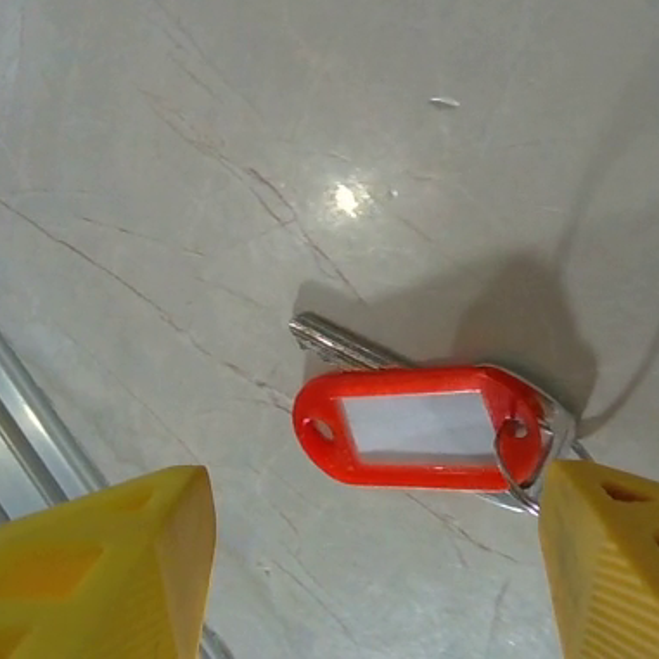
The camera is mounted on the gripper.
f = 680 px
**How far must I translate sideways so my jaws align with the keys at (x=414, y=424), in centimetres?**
0.7 centimeters to the right

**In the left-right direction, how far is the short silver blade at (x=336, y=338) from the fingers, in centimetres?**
0.7 centimeters to the left

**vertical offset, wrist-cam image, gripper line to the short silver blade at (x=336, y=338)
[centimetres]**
0.2 centimeters up

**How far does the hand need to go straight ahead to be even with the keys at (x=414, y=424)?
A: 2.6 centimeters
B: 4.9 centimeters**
A

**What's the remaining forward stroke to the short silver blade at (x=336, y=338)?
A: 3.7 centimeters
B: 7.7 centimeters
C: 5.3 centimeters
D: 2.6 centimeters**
A

